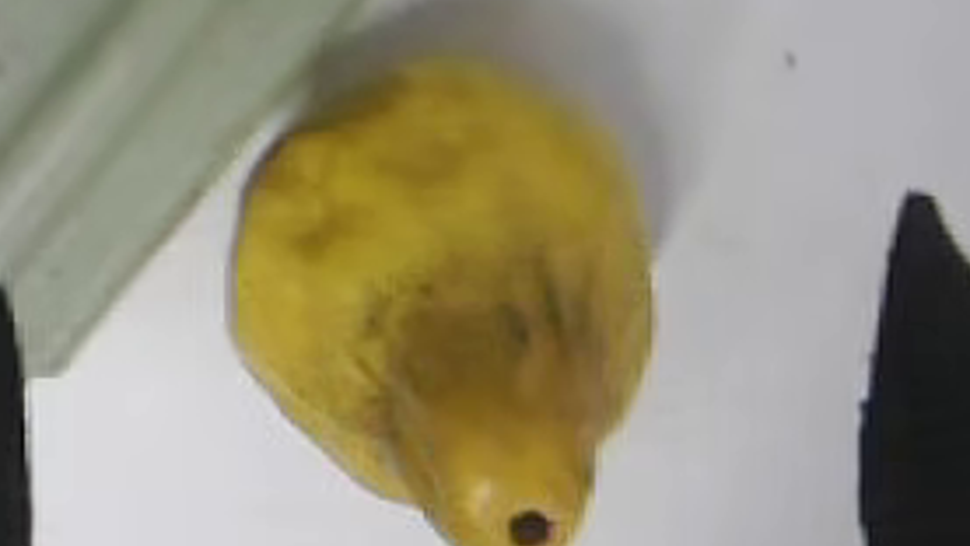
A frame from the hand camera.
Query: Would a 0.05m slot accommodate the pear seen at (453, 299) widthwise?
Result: No.
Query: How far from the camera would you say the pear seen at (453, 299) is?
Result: Depth: 24.5cm.
